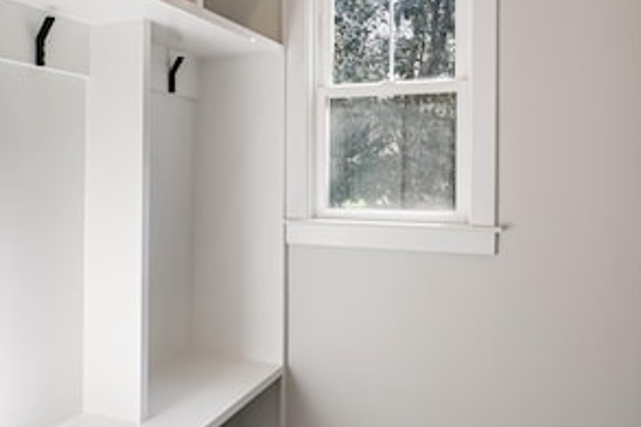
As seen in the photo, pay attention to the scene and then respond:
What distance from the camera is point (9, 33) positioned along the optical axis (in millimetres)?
1529

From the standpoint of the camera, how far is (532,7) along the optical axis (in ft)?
6.50

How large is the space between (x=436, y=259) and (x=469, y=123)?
56 centimetres

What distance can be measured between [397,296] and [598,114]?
103 centimetres

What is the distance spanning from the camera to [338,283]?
234 cm

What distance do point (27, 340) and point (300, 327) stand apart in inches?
43.5

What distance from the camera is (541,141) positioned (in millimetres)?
2022

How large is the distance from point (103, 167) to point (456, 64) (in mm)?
1437

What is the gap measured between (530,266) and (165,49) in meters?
1.69

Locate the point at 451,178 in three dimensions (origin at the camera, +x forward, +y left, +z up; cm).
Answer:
(222, -53, 16)

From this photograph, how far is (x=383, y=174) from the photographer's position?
91.1 inches

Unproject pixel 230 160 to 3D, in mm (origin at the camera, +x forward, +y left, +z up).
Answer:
(2424, 419, 255)

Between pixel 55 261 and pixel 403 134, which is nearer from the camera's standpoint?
pixel 55 261

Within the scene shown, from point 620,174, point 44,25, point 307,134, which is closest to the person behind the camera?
point 44,25

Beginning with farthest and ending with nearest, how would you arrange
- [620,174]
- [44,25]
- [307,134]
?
[307,134]
[620,174]
[44,25]

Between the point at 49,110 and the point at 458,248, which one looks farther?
the point at 458,248

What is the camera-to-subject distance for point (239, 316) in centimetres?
248

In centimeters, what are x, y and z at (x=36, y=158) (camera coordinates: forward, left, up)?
(168, 93, 19)

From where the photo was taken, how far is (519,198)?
2.07m

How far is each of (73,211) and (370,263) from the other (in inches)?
46.5

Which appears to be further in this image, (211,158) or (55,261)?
(211,158)

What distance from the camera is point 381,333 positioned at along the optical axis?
230cm

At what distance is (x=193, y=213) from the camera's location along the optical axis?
2486mm
